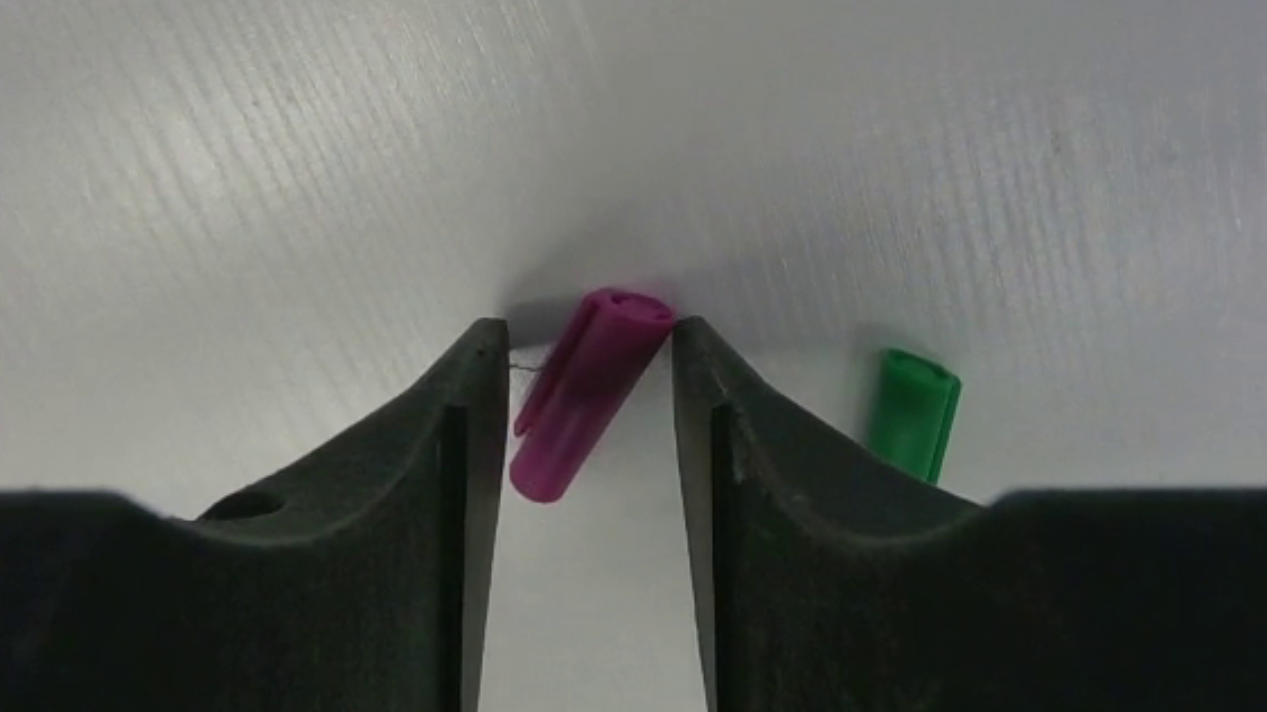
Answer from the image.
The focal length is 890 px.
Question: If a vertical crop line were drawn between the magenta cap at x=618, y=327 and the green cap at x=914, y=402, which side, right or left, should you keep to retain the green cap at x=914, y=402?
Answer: right

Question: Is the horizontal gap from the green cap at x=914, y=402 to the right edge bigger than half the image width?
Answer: no

